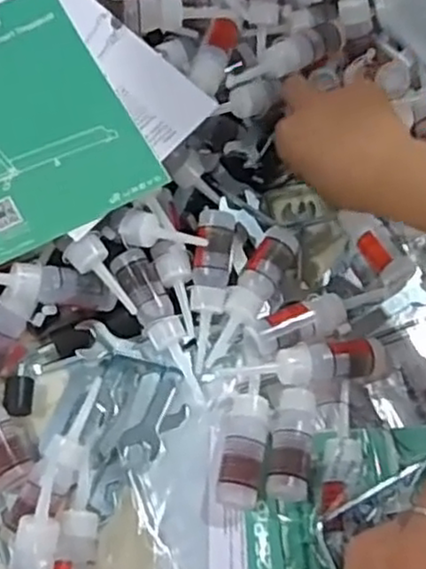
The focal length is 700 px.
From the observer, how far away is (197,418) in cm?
46.3

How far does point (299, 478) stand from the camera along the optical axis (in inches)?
17.05

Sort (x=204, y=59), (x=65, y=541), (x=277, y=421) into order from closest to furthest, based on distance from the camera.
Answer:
1. (x=65, y=541)
2. (x=277, y=421)
3. (x=204, y=59)

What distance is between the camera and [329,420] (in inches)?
18.56

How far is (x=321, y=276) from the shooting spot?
0.531 metres

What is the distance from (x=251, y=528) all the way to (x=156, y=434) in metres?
0.086

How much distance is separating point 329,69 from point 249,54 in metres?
0.064

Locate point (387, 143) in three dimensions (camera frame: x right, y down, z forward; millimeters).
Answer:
(111, -90, 446)

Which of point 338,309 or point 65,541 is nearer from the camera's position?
point 65,541

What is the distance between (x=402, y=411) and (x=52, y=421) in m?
0.236

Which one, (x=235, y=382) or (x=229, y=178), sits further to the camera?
(x=229, y=178)

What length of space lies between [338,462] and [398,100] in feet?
0.903

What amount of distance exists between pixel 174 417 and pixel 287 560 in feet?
0.378

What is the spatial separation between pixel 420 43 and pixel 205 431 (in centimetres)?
35.3

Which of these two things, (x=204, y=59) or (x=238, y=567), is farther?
(x=204, y=59)

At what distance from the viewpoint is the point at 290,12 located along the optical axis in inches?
22.30

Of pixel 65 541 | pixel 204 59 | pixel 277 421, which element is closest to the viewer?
pixel 65 541

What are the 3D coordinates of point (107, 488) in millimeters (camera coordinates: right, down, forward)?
(-67, 130, 437)

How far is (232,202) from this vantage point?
52.7 centimetres

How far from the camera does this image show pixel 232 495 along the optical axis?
0.431 metres

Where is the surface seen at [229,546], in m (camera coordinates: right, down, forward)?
(0.011, 0.164, 0.430)

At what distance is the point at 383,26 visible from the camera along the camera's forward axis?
57.9 centimetres

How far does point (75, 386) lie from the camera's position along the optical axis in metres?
0.474
